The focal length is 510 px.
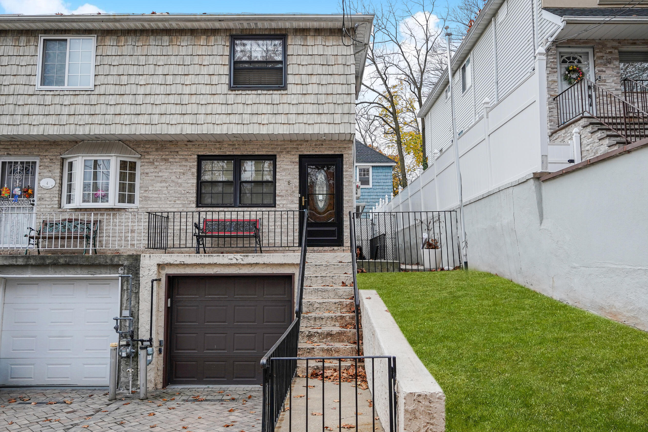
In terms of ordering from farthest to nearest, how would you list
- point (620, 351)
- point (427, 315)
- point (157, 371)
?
point (157, 371) > point (427, 315) > point (620, 351)

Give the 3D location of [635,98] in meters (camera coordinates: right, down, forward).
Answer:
(7.57, -2.85, 12.24)

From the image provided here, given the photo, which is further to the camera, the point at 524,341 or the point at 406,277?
the point at 406,277

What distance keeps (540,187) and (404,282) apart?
10.3 feet

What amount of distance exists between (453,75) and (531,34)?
273 inches

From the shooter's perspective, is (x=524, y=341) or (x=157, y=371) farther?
(x=157, y=371)

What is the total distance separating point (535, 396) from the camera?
181 inches

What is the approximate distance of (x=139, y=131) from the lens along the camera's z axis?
37.2 ft

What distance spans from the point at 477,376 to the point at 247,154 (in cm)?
828

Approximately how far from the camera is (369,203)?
28.3m

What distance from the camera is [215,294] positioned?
1086cm

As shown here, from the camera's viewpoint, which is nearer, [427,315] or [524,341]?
[524,341]

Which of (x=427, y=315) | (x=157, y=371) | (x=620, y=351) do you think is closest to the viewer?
(x=620, y=351)

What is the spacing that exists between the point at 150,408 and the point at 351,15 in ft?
28.9

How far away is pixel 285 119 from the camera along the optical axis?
451 inches

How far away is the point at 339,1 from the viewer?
67.1 feet

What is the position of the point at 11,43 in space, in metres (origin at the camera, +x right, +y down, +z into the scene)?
(-7.21, -3.98, 11.74)

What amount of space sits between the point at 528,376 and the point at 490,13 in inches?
518

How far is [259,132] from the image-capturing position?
11.4m

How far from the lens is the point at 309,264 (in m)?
10.4

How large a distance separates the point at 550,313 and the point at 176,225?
8.17 metres

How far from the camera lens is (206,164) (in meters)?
12.1

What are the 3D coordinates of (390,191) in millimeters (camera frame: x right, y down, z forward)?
(3736, -1370, 28585)
